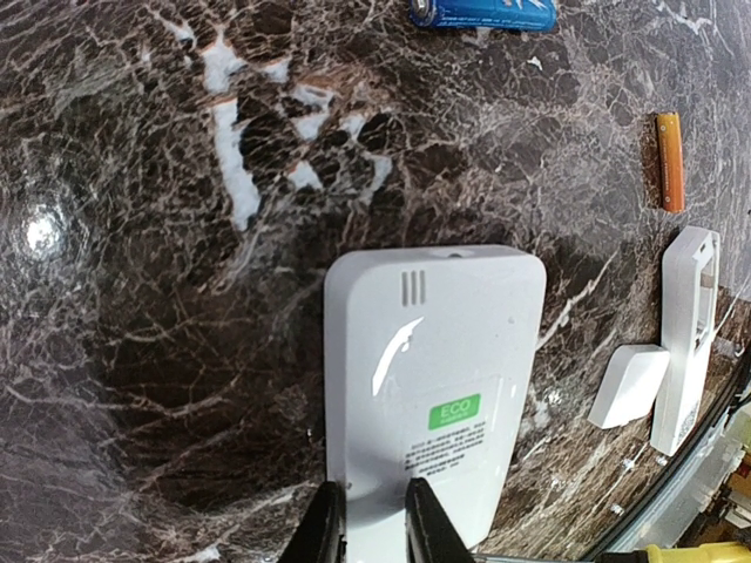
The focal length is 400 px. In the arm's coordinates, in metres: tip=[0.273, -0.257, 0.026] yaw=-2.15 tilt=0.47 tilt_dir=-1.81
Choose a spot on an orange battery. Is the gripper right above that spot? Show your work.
Orange battery: at (669, 122)
Going straight down, the gripper lands at: (375, 496)
Offset right in the image ≈ 0.136 m
Offset up in the image ≈ 0.104 m
Image right, in the arm's axes = (cos(yaw), sin(yaw)) = (cos(-2.15), sin(-2.15)) = (-0.547, -0.837)
Image up, in the arm's axes = (-sin(yaw), cos(yaw)) = (0.837, -0.547)
Move = offset right * image right + offset up * image up = 0.136 * (-0.547, -0.837) + 0.104 * (0.837, -0.547) = (0.013, -0.171) m
New position = tip + move = (0.273, -0.257) + (0.013, -0.171) = (0.286, -0.428) m
Length of the move = sqrt(0.013^2 + (-0.171)^2) = 0.171 m
Lined up (within 0.02 m)? 0.171 >= 0.02, so no
